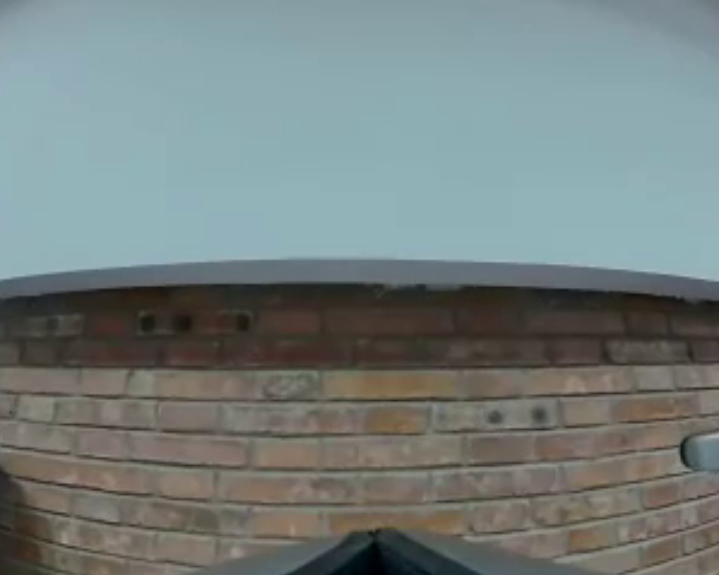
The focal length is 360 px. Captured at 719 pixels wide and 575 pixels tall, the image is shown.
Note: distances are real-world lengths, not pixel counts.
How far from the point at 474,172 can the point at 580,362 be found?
1.328 feet

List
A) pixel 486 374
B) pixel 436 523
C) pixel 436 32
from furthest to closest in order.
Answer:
pixel 436 32
pixel 486 374
pixel 436 523

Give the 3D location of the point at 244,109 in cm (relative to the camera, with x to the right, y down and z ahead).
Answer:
(-21.1, -33.6, 65.1)

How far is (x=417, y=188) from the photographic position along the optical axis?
58.1cm

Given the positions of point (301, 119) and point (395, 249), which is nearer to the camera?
point (395, 249)

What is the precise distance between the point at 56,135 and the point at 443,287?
884mm

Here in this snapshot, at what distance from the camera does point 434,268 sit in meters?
0.564

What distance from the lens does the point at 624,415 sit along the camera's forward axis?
58.5cm

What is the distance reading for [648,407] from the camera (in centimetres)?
59.0

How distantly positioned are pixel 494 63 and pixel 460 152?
0.942ft

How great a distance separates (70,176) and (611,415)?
1.146 meters

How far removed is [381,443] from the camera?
56.9cm

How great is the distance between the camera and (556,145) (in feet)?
2.063

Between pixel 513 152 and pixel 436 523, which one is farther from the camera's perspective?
pixel 513 152

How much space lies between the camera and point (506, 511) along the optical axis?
522 mm

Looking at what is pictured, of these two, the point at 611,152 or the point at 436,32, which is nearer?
the point at 611,152

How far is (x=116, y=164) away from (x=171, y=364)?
391 millimetres

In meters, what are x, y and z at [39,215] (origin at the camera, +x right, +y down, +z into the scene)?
(-0.610, -0.165, 0.579)

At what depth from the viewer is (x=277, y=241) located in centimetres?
54.4

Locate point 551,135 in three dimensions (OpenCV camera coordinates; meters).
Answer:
(0.357, -0.297, 0.637)

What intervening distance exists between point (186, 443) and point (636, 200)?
93.5 cm

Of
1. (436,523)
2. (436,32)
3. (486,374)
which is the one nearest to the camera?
(436,523)

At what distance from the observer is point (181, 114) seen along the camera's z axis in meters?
0.653
